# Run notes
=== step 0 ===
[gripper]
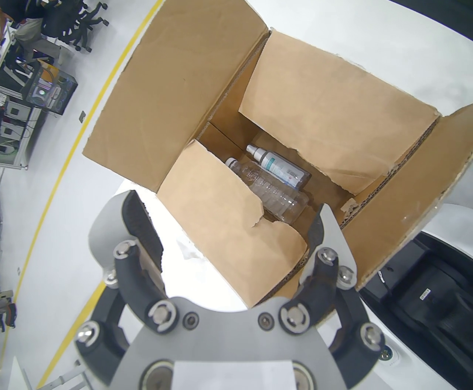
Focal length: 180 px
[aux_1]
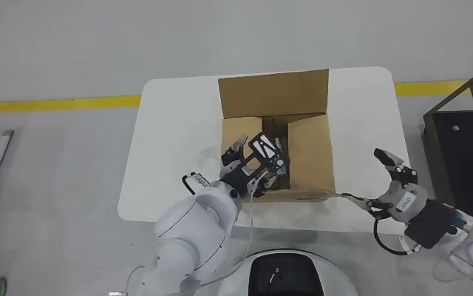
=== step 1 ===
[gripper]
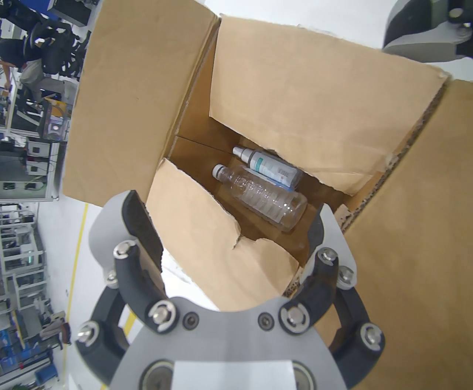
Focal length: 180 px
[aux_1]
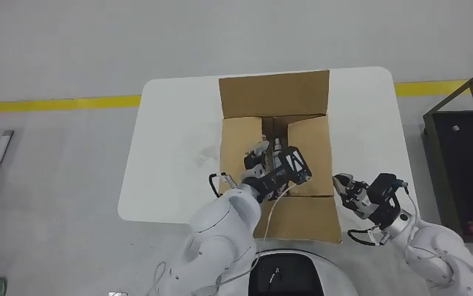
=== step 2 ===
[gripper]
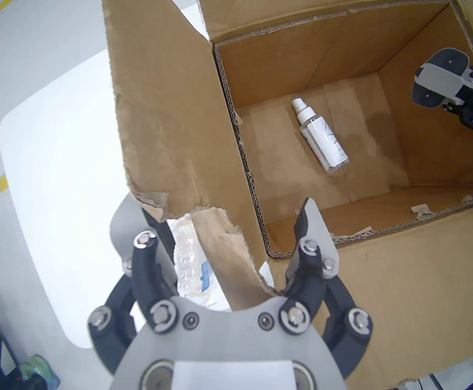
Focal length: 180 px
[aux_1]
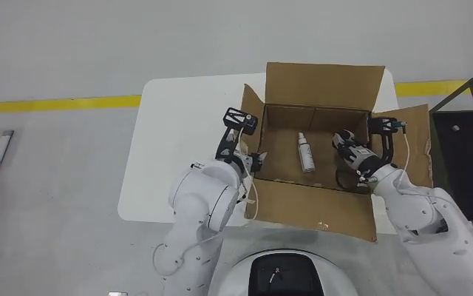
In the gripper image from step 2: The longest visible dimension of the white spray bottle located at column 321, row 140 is 0.15 metres.
